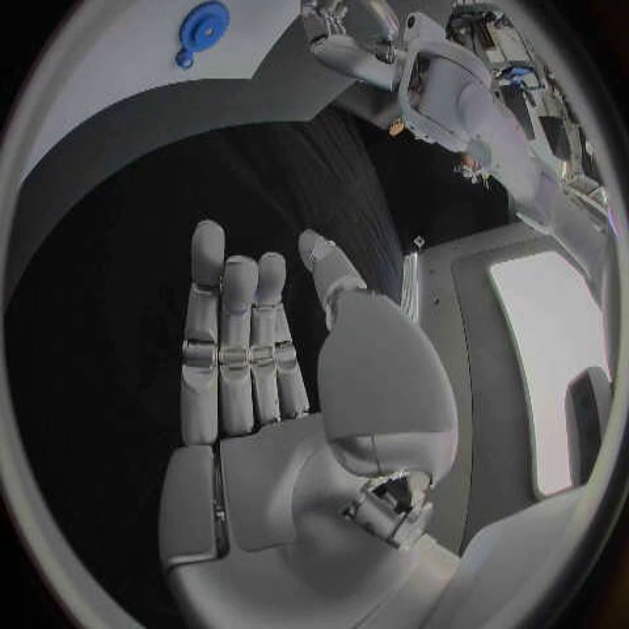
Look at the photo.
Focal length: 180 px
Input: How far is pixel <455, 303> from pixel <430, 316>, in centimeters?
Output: My estimate is 40.0 cm.
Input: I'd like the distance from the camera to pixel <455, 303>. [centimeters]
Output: Maybe 189.5 cm.
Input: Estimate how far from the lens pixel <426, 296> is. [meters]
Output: Close to 2.268 m.
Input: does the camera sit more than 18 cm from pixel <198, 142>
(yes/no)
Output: Yes
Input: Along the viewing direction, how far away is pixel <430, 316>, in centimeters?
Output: Its depth is about 203.8 cm.
